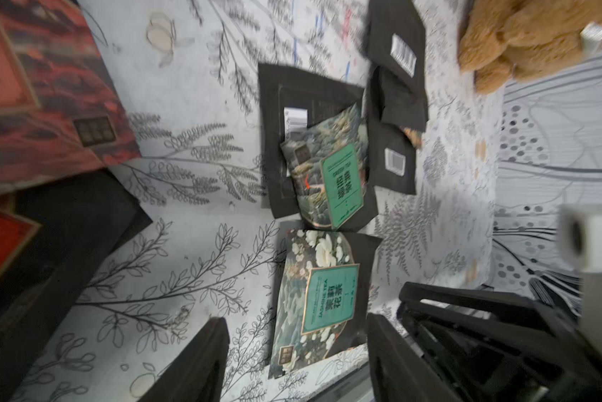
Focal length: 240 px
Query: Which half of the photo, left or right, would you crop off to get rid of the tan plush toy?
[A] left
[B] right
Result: [B] right
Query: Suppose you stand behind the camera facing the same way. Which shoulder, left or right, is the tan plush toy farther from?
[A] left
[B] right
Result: [A] left
